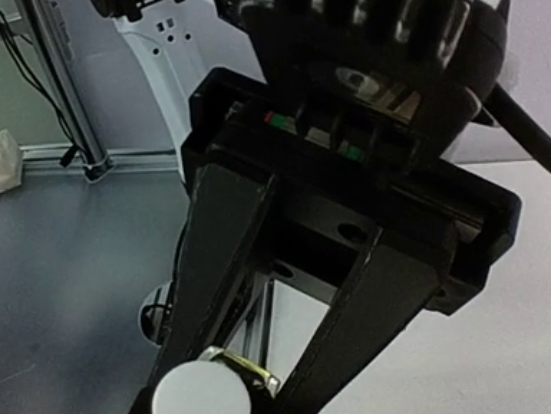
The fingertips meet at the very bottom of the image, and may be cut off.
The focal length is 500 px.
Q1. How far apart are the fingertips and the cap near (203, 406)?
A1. 13 millimetres

